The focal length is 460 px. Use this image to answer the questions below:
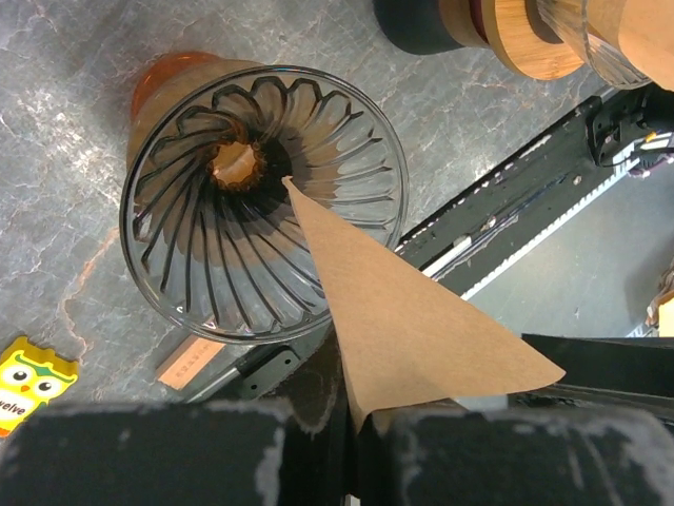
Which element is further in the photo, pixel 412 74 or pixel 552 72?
pixel 412 74

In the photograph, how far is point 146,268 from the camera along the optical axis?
16.0 cm

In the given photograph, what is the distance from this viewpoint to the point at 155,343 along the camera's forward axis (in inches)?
15.50

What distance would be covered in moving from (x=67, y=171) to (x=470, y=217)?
14.49 inches

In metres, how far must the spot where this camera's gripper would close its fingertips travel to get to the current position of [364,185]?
0.069

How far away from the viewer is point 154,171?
151mm

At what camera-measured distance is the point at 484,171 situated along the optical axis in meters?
0.467

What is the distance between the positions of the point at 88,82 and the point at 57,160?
5.5 cm

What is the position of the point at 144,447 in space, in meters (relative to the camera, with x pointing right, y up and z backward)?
(-0.013, -0.013, -0.032)

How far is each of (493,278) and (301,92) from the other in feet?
1.443

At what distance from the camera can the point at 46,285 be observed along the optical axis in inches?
13.27

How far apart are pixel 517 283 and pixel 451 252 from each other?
132mm

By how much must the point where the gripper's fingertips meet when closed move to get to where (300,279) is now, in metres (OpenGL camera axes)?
(-0.022, 0.007, -0.057)

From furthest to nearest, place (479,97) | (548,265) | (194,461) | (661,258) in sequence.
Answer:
1. (661,258)
2. (548,265)
3. (479,97)
4. (194,461)

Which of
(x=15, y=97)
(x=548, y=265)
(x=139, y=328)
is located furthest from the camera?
(x=548, y=265)

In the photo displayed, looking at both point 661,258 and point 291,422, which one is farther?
point 661,258

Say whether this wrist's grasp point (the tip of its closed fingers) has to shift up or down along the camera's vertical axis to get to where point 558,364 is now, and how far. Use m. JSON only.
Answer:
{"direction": "down", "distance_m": 0.030}

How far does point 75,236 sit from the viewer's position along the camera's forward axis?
0.332 meters

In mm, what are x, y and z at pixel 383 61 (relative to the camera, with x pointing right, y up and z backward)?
(39, 156, -371)

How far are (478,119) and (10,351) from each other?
43.5cm

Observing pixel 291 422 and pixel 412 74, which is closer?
pixel 291 422

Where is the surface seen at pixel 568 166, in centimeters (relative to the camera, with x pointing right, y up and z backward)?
(26.9, 10.1, -51.4)

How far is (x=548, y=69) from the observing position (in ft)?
0.857

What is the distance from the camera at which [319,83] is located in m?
0.157

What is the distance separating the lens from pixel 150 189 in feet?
0.502

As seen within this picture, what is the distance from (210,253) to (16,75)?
0.633ft

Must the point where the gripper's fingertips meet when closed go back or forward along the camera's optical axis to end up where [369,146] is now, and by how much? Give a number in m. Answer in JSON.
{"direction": "forward", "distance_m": 0.034}
